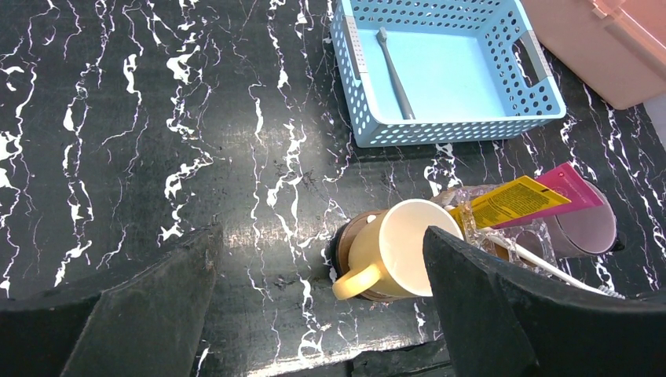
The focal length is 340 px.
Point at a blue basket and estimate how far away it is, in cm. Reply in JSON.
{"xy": [475, 101], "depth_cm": 52.5}
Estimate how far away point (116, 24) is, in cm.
40.0
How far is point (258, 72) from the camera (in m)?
0.435
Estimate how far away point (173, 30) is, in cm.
41.9
